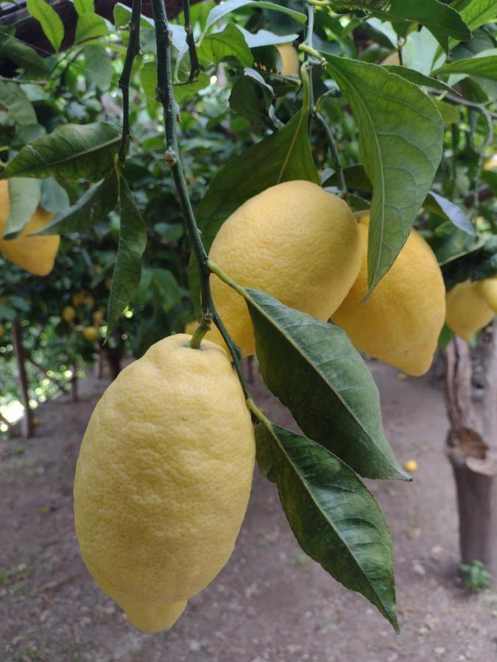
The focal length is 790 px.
If I'm looking through this camera, how far away is the green leaf at [391, 151]?
a) 35.0cm
b) 13.6cm
c) 21.8cm
a) 35.0cm
between the point at [360, 332] and the point at [169, 378] which is further from camera
a) the point at [360, 332]
b) the point at [169, 378]
a) the point at [360, 332]
Measure the straight-line distance from the point at [169, 378] to the lemon at [165, 479].
a) 6.7cm
b) 4.3cm
b) 4.3cm
Distance of the lemon at [165, 479] from the lens?
a) 14.5cm
b) 32.1cm
c) 21.6cm
b) 32.1cm
Would you say the point at [295, 332] lies more than 20cm from where the camera is?
a) Yes
b) No
a) Yes
Tell me the distance from the viewpoint to the point at [210, 518].
a) 52.2cm
b) 83.4cm
c) 32.7cm
c) 32.7cm
